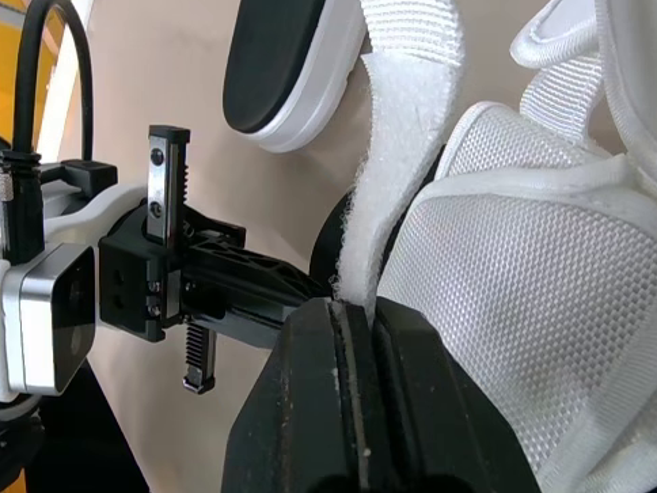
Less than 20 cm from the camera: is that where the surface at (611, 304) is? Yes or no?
Yes

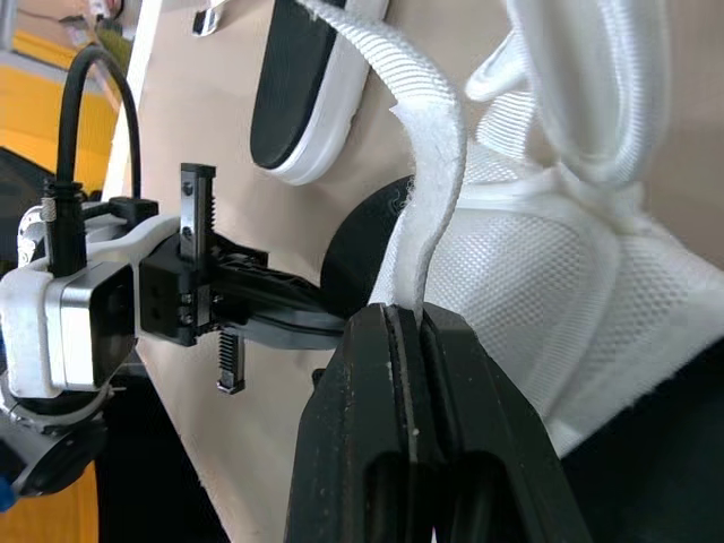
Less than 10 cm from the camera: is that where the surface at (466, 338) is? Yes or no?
Yes

